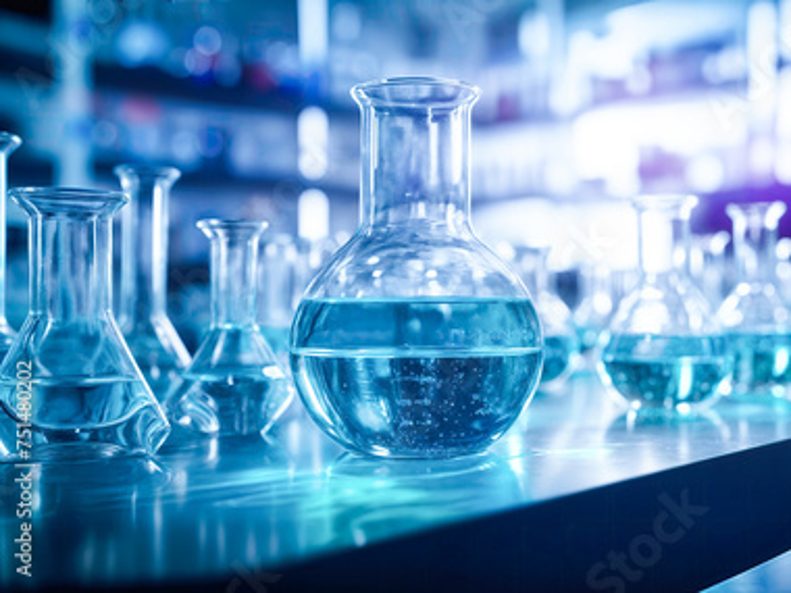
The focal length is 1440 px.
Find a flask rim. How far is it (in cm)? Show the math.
Location: (413, 92)
Edges: (350, 92), (479, 92)
Size in pixels = 479 - 350 = 129 px
Physical size ≈ 5.5 cm
Depth = focal length × physical size / size in pixels = 1440 × 5.5 / 129 = 61.4 cm
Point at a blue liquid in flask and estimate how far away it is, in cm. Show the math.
Location: (417, 371)
Edges: (294, 371), (538, 369)
Size in pixels = √((538 - 294)² + (371 - 369)²) = 244 px
Physical size ≈ 9.8 cm
Depth = focal length × physical size / size in pixels = 1440 × 9.8 / 244 = 57.8 cm
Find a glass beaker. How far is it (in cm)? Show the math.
Location: (415, 296)
Edges: (415, 80), (415, 454)
Size in pixels = 454 - 80 = 374 px
Physical size ≈ 15.4 cm
Depth = focal length × physical size / size in pixels = 1440 × 15.4 / 374 = 59.3 cm
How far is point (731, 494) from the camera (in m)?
0.586
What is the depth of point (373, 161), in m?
0.629
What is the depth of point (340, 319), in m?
0.585
